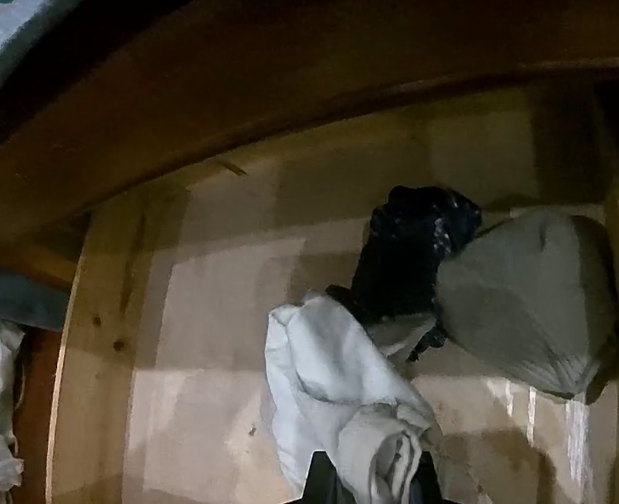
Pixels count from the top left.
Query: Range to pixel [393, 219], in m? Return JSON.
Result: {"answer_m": 0.218}
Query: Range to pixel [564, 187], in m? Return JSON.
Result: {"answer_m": 0.215}
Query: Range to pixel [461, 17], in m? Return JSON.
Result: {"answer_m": 0.089}
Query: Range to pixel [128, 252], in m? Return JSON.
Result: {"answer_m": 0.366}
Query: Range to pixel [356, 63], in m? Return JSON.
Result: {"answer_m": 0.112}
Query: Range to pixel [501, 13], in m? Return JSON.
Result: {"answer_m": 0.086}
